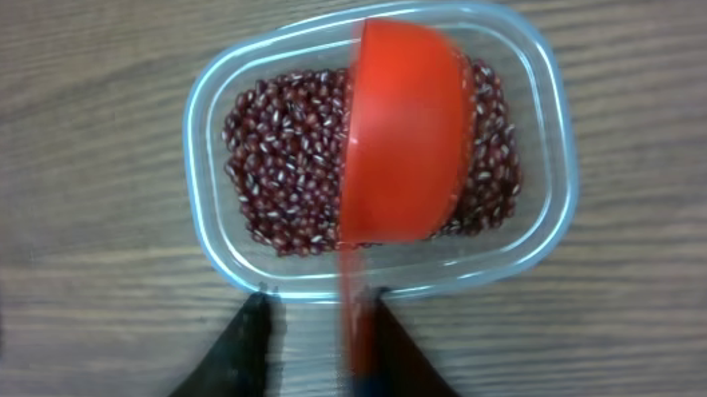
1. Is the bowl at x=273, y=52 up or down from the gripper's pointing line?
up
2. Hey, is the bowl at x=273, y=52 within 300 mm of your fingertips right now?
yes
